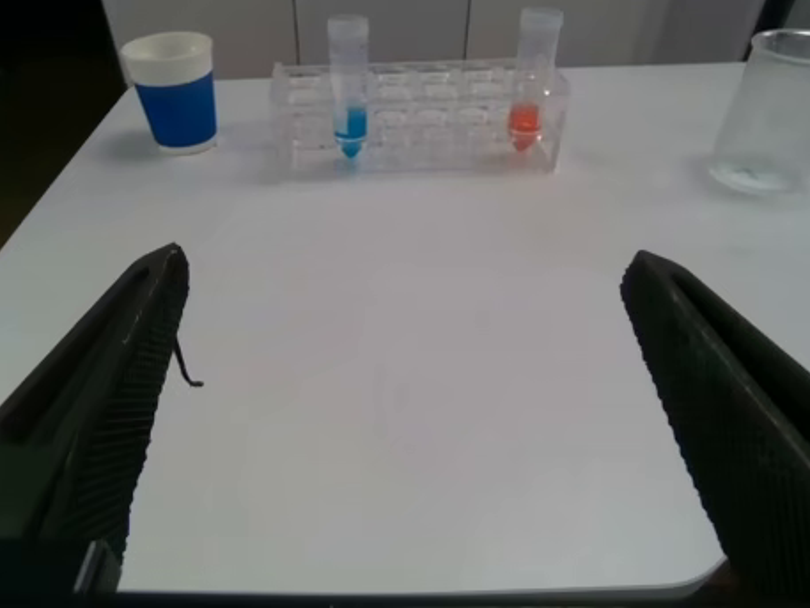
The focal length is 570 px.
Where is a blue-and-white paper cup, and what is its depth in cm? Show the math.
Location: (174, 109)
Opposite edges: (165, 32), (172, 153)
Size in the image = √((172 − 165)² + (153 − 32)²) = 121 px
Actual size ≈ 10.8 cm
Depth = focal length × actual size / size in the image = 570 × 10.8 / 121 = 50.9 cm
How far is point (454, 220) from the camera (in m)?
0.433
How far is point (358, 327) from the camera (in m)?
0.350
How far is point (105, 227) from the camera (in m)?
0.440
